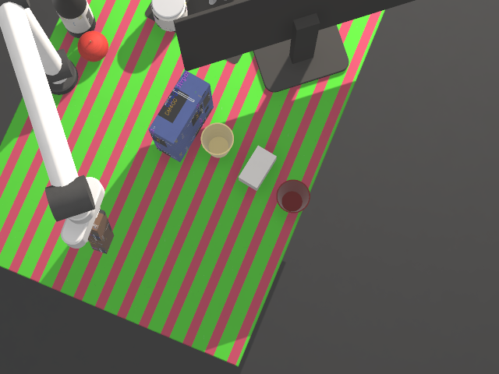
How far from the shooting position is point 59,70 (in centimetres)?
252.8

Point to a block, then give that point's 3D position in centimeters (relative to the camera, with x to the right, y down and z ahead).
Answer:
(257, 167), at (2.0, -4.6, 256.5)

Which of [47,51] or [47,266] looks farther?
[47,266]

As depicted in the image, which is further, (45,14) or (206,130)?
(45,14)

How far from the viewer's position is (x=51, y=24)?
11.421ft

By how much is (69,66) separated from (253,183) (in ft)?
1.714

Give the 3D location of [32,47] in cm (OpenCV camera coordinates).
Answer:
(-41.8, -26.8, 204.3)

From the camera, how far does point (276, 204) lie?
2.593 metres

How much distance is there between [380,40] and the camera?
136.52 inches

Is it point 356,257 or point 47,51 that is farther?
point 356,257

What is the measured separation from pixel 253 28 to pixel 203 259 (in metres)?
0.585

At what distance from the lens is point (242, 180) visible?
257.4cm

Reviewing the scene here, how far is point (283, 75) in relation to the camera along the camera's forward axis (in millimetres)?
2635

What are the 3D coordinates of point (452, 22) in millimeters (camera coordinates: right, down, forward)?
(665, -538, 3476)

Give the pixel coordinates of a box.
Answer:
[182,116]

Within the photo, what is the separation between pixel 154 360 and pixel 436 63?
1.313m

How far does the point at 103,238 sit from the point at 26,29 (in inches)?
20.93

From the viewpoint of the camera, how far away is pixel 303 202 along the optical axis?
2569mm

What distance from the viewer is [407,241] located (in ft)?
11.016
